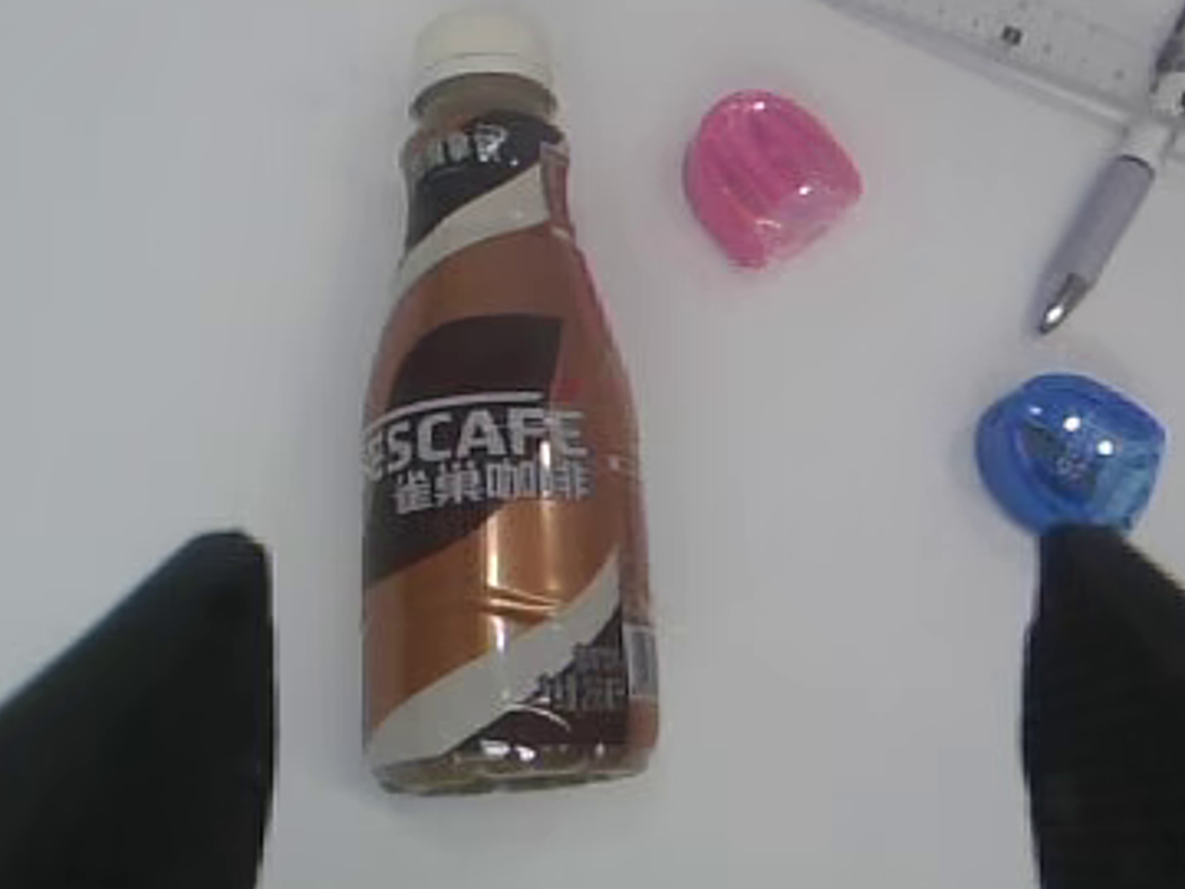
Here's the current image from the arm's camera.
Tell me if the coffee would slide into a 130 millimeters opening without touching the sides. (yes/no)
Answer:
Yes.
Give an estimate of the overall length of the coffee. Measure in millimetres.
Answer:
162
